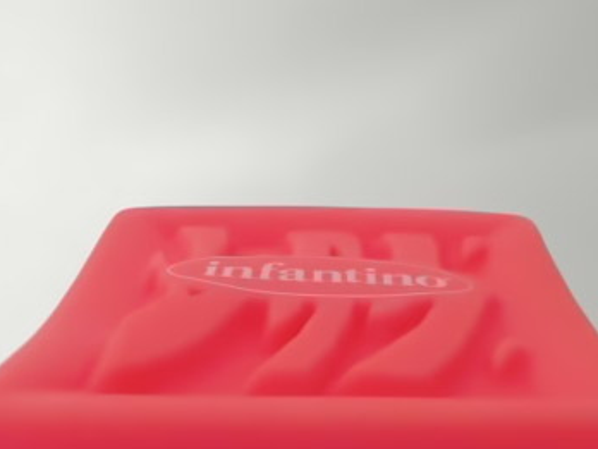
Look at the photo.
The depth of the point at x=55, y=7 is 24.6 centimeters.
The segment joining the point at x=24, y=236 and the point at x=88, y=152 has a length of 3.4 centimeters.
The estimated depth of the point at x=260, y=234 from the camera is 10.4 centimeters.
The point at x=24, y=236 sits 26.7 centimeters from the camera.
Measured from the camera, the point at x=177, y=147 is 25.6 centimeters away.
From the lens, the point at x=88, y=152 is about 25.8 centimeters away.
